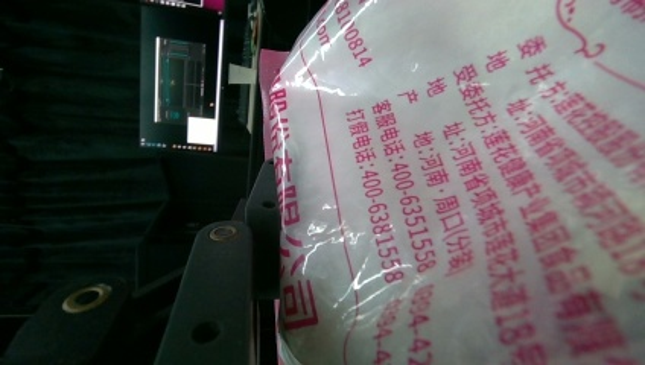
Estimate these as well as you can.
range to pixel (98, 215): 212.7 cm.
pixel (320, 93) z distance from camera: 9.7 cm.
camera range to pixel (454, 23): 8.6 cm.
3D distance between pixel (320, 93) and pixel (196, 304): 6.6 cm.
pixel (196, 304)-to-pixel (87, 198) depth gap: 204.2 cm.
